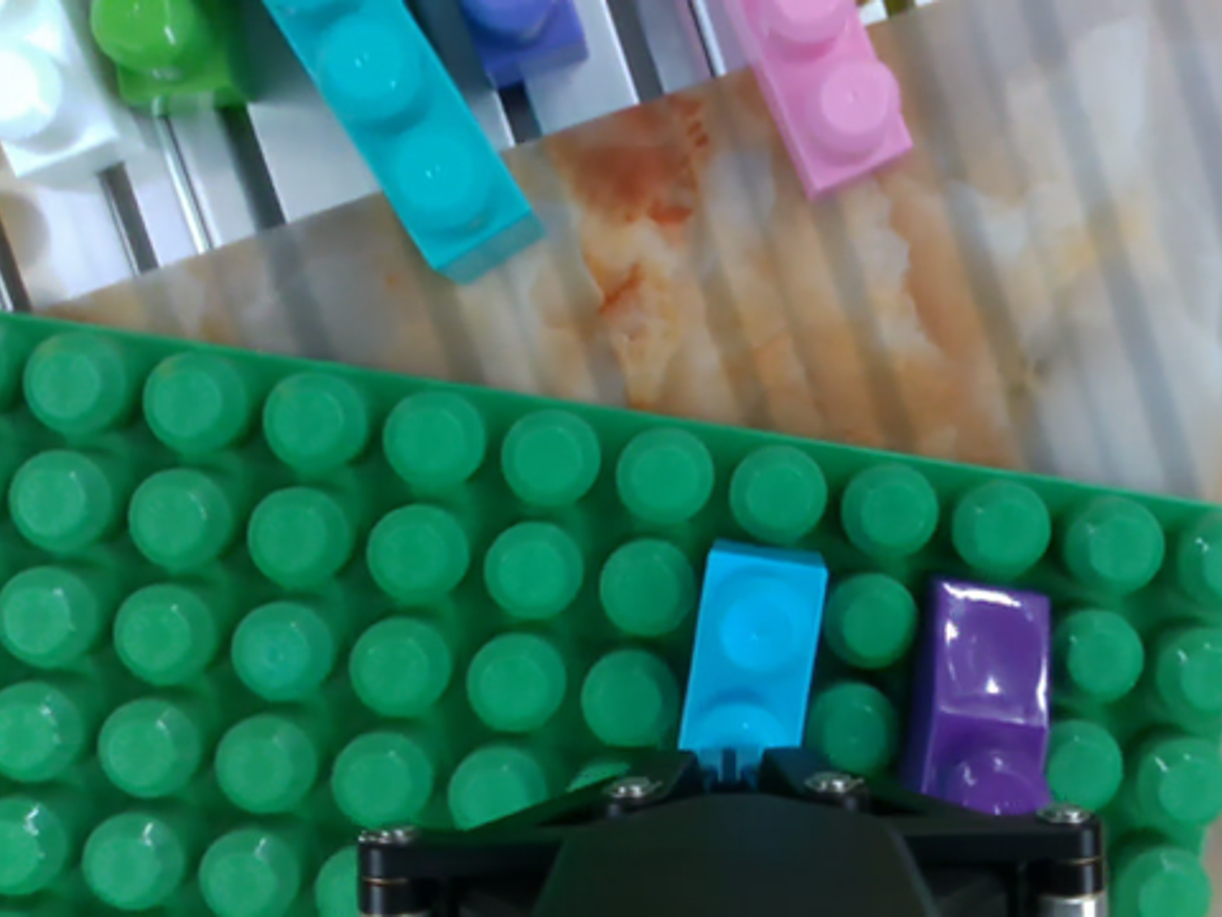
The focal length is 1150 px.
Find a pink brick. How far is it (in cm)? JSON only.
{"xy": [823, 92], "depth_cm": 31.3}
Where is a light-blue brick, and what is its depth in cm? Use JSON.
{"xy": [749, 648], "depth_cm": 28.7}
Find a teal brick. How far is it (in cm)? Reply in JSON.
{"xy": [398, 128], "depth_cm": 30.3}
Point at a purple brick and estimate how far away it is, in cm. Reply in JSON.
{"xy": [978, 694], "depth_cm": 30.3}
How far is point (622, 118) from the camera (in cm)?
34.9
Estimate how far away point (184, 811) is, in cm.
32.2
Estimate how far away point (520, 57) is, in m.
0.332
